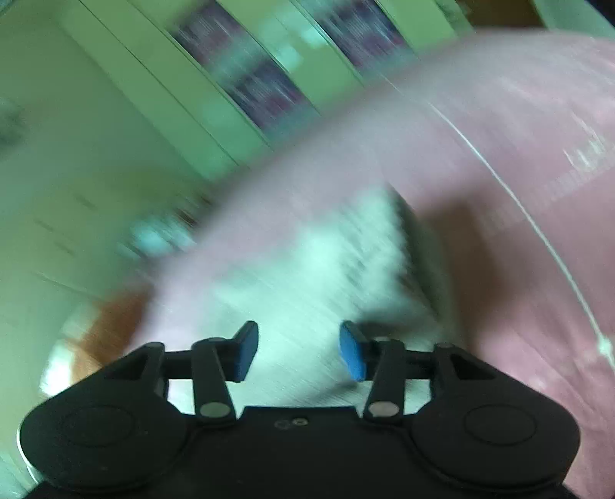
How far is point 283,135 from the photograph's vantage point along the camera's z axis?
1857mm

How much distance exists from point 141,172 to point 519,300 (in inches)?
76.46

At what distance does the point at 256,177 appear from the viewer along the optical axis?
42.64 inches

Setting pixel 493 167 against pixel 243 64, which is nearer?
pixel 493 167

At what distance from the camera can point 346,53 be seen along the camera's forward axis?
143.9 centimetres

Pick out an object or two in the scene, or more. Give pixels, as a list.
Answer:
- pale pants (308, 276)

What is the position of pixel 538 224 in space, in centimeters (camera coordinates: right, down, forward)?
(19.8, -3.2, 18.0)

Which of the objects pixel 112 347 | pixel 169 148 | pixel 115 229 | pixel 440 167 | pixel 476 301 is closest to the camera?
pixel 476 301

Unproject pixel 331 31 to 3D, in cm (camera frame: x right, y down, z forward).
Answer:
(17.9, -142.3, 134.6)

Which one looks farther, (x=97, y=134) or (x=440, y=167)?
(x=97, y=134)

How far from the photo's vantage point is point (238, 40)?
141.5 cm

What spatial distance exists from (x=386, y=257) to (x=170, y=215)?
112.5cm

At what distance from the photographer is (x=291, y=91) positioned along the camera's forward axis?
1648 mm

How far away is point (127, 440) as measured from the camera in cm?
4.1

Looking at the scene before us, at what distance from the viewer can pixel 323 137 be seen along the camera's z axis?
845mm

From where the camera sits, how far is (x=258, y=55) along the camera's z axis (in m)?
1.487

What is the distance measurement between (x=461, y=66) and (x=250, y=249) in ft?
2.366

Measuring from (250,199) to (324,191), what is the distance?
1.291 feet
